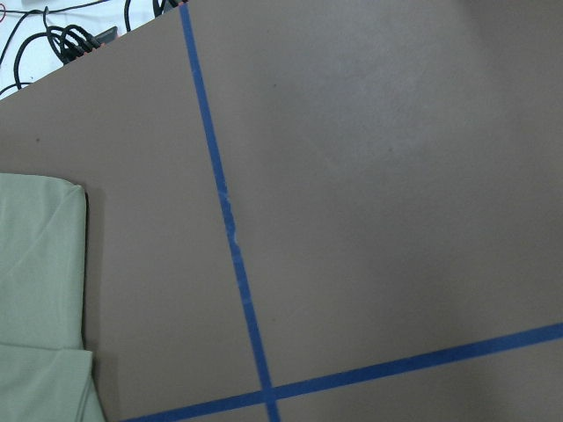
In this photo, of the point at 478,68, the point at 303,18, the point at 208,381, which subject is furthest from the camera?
the point at 303,18

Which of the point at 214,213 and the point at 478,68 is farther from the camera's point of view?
the point at 214,213

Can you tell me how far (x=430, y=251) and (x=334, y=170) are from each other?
4.03 inches

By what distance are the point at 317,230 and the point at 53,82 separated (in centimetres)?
37.4

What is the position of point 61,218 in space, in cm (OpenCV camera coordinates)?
(-23.7, 0.9, 43.5)

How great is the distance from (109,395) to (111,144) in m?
0.253

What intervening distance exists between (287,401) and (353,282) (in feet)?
0.362

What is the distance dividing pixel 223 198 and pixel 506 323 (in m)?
0.252

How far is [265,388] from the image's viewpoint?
1.109ft

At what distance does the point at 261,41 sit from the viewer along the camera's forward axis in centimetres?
40.0

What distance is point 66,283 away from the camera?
421mm

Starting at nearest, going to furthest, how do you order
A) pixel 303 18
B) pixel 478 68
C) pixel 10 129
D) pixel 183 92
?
pixel 478 68 < pixel 303 18 < pixel 183 92 < pixel 10 129

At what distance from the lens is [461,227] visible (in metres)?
0.311

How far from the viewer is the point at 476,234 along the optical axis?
0.307 meters

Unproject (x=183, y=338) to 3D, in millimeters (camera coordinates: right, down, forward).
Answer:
(-90, 118, 371)

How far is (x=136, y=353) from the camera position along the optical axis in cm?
38.3

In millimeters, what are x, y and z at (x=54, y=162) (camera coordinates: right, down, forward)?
(-259, -54, 462)

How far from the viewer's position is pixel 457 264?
0.307 meters

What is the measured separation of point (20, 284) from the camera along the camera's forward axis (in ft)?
1.453

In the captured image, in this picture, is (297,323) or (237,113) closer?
(297,323)

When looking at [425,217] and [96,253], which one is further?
[96,253]

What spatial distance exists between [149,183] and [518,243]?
334mm

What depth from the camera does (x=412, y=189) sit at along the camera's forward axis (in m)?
0.328
